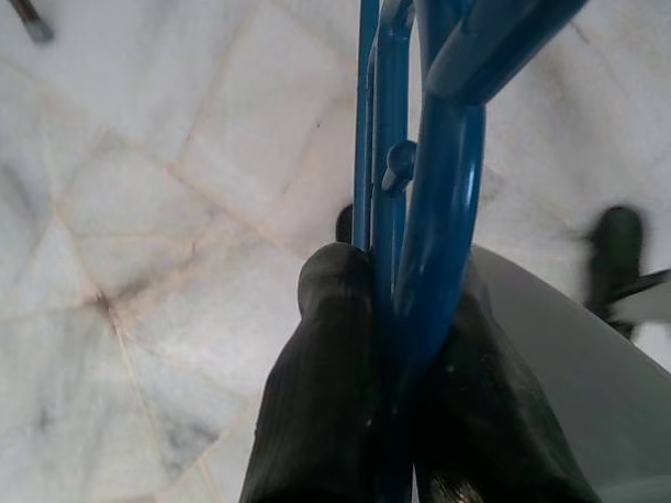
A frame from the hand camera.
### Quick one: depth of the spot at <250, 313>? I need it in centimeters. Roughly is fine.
63 cm

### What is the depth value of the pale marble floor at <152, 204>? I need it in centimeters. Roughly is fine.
61 cm

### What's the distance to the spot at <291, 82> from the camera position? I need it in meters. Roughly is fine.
0.57 m

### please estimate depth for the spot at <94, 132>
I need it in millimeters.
574 mm

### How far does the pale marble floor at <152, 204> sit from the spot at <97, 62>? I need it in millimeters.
191 mm

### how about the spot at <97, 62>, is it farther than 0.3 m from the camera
yes

